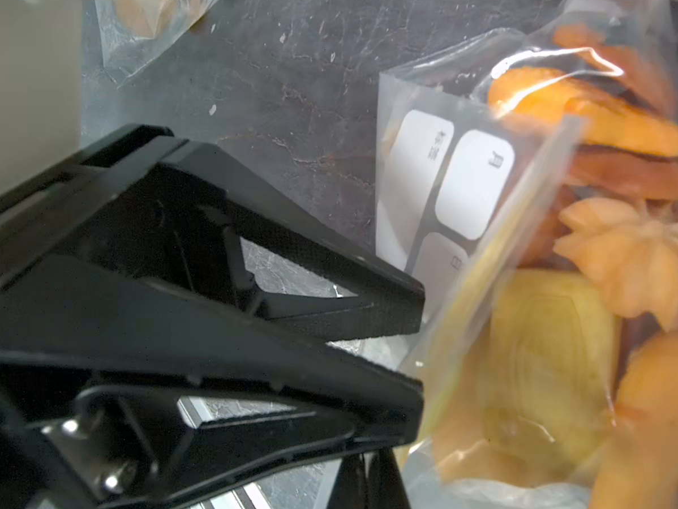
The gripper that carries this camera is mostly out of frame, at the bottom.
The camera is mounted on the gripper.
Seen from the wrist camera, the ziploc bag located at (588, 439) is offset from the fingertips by 7 cm to the right.
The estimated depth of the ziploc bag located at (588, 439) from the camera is 11 cm.
